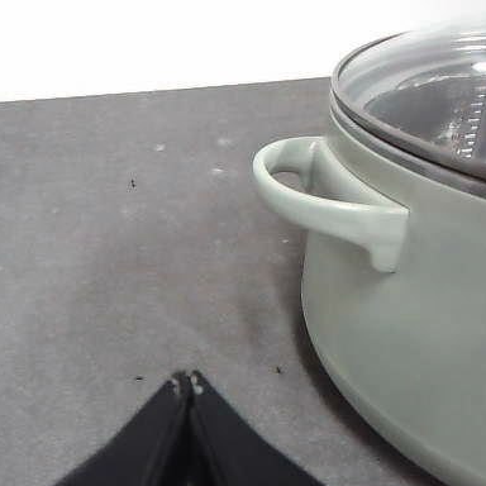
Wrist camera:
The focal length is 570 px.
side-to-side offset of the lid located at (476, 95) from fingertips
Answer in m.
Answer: Right: 0.159 metres
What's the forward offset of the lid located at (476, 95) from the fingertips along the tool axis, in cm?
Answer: 21.7 centimetres
